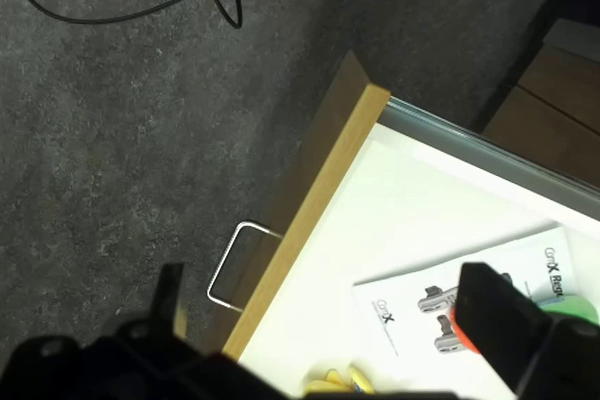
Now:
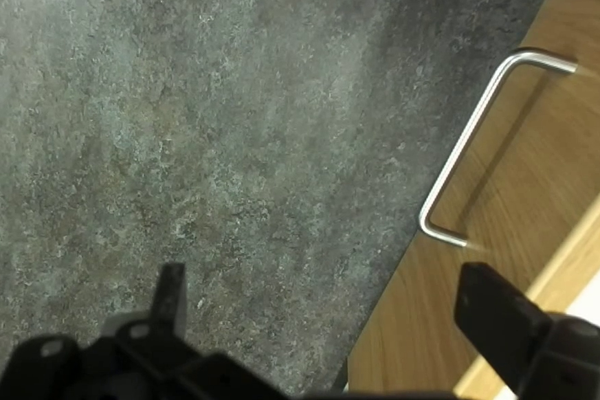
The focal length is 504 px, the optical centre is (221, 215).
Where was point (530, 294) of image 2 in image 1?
[229, 336]
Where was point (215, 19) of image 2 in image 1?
[143, 86]
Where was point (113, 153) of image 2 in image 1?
[51, 181]
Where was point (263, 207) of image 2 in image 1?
[175, 236]
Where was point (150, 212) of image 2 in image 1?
[80, 232]
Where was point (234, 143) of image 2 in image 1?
[153, 183]
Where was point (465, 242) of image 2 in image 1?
[227, 303]
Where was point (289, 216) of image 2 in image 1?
[195, 245]
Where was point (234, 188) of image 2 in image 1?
[151, 219]
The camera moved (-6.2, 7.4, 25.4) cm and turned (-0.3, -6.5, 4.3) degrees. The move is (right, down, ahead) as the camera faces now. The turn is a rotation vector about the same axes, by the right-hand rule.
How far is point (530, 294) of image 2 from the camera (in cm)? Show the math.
In image 1: (229, 336)
Lens distortion: small
With the camera's turn undone = (229, 336) rotated by (0.3, 6.5, -4.3) degrees = (296, 331)
Parallax in x = 296 − 530 = -234 px
Pixels from centre = 296 − 221 = 75 px
Depth = (focal length × move right − pixels from centre × move ahead) ÷ parallax = (504 × (-6.2) − 75 × 25.4) ÷ (-234) = (-3124.8 − 1905) ÷ (-234) = -5029.8 ÷ (-234) = 21.5 cm
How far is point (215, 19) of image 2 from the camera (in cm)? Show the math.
In image 1: (143, 86)
Lens distortion: small
With the camera's turn undone = (143, 86) rotated by (0.3, 6.5, -4.3) degrees = (191, 89)
Parallax in y = 89 − 19 = 70 px
Pixels from centre = 89 − 215 = -126 px
Depth = (focal length × move down − pixels from centre × move ahead) ÷ parallax = (504 × 7.4 − (-126) × 25.4) ÷ 70 = (3729.6 − (-3200.4)) ÷ 70 = 6930 ÷ 70 = 99.0 cm
